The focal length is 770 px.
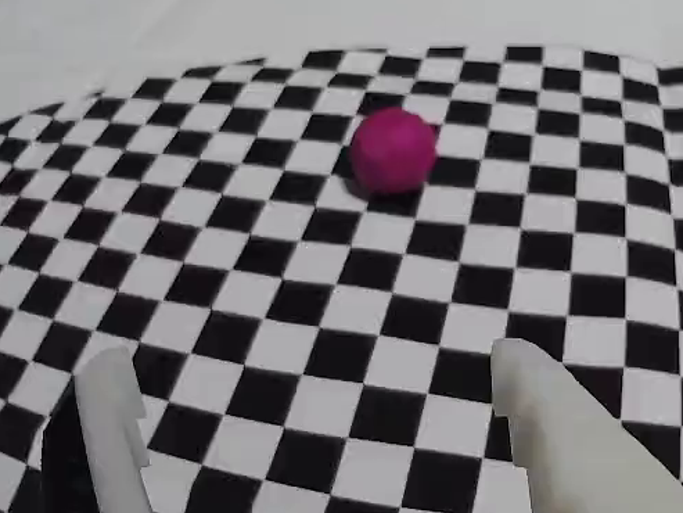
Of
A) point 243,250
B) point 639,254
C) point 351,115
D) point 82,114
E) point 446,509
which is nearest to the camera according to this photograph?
point 446,509

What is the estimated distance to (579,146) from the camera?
310mm

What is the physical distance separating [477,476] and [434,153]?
13.0 cm

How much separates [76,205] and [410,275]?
151 millimetres

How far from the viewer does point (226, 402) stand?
0.235 meters

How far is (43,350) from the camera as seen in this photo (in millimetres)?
255

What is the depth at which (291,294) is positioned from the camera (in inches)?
10.43

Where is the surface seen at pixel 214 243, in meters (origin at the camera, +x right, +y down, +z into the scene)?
(-0.049, -0.005, 0.288)

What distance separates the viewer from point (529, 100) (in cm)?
33.6

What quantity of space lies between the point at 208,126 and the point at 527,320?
0.581ft

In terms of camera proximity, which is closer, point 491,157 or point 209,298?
point 209,298

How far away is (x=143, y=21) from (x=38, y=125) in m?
0.112

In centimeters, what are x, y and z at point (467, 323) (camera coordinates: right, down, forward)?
(4.1, 2.2, 24.9)

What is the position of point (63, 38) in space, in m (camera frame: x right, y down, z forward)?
(-0.183, -0.136, 0.435)

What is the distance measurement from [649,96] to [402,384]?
202 millimetres

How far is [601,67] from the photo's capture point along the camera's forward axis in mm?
353

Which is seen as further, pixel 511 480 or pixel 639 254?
pixel 639 254

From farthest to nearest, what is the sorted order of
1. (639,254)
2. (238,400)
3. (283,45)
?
(283,45)
(639,254)
(238,400)

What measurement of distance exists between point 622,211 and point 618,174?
0.077 ft

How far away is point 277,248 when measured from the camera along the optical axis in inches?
11.14

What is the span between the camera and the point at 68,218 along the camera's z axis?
30.6cm

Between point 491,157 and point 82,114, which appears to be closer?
point 491,157

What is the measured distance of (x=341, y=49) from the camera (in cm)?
38.6
